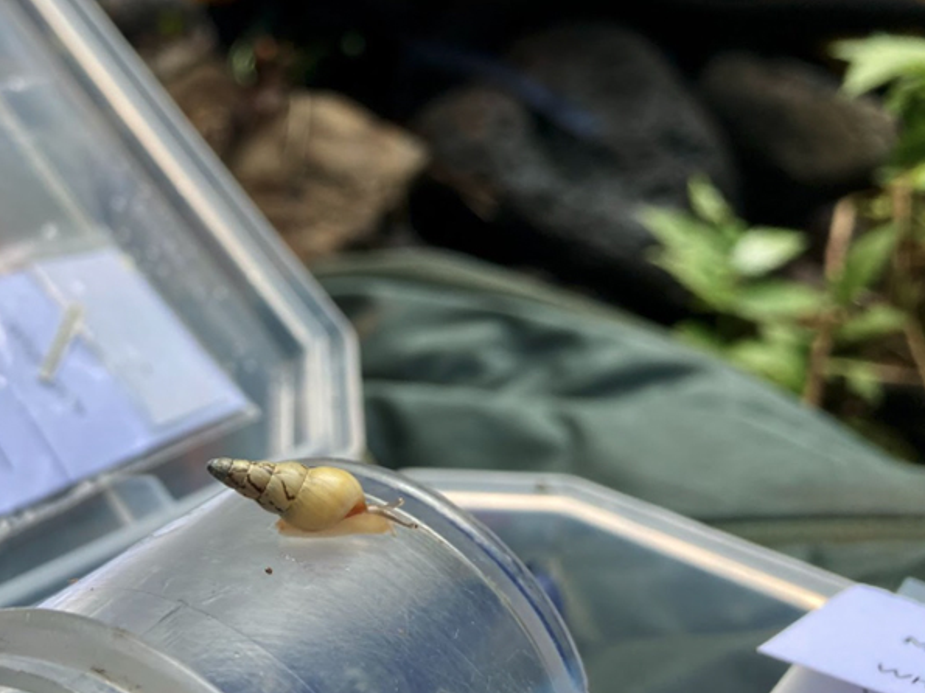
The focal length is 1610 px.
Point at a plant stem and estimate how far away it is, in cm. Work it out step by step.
Location: (827, 323)
Edges: (810, 406), (846, 198)
Size in pixels = √((846 - 810)² + (406 - 198)²) = 211 px
True size ≈ 7.1 cm
Distance = focal length · true size / size in pixels = 1610 · 7.1 / 211 = 54.2 cm
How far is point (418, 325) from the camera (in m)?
0.444
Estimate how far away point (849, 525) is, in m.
0.363
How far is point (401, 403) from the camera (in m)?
0.414
